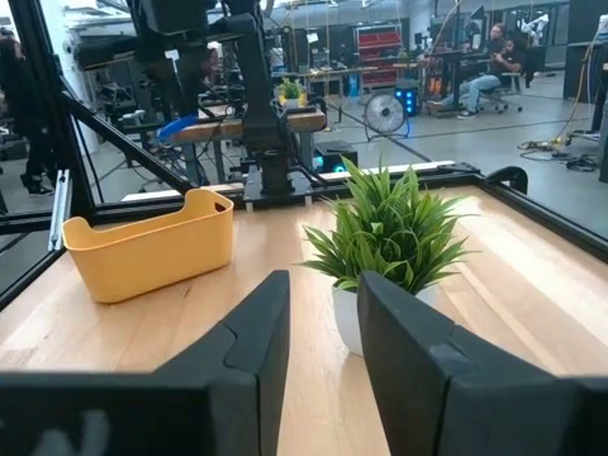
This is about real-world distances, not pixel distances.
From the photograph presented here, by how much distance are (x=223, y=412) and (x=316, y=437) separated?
26.6cm

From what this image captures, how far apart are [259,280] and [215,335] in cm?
42.1

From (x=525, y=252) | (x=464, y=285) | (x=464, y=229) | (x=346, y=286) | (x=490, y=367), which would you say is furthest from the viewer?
(x=464, y=229)

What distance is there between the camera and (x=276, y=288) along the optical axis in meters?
0.09

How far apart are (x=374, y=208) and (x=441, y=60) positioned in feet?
13.01

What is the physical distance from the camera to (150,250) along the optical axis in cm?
46.7

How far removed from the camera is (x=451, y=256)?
0.990 feet

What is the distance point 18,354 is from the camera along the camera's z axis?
391mm

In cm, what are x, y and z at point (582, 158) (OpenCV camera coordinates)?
(181.0, -45.0, 273.9)

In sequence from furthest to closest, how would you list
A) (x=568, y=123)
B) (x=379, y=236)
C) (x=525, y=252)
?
(x=568, y=123) > (x=525, y=252) > (x=379, y=236)

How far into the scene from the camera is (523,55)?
3.90 metres

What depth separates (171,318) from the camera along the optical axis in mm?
423

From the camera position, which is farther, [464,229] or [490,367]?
[464,229]

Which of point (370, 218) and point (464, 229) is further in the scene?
point (464, 229)

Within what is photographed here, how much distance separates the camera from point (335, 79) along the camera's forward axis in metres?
3.58

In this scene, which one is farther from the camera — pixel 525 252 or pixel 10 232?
pixel 10 232

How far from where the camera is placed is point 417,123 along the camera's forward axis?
388.0 centimetres

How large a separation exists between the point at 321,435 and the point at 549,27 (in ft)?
15.20

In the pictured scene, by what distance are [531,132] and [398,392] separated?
12.619 ft

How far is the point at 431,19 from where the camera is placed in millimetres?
3649

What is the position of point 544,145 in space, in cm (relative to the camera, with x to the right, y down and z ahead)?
(173.2, -60.0, 303.2)

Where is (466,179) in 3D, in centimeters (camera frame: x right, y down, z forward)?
(28.6, -8.6, 73.6)

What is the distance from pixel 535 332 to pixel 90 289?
45.2 cm
